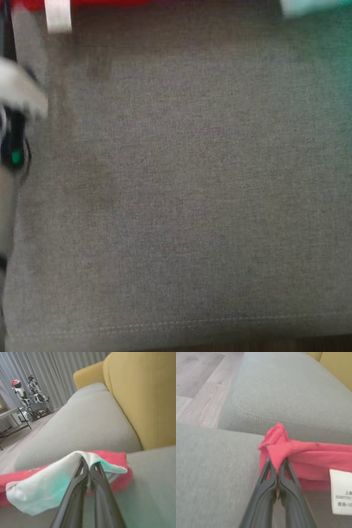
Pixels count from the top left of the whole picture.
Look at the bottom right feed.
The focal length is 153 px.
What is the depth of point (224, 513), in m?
0.147
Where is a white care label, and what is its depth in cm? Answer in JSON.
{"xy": [349, 491], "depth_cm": 10.8}
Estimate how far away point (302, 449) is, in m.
0.116
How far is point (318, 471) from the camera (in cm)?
12.0
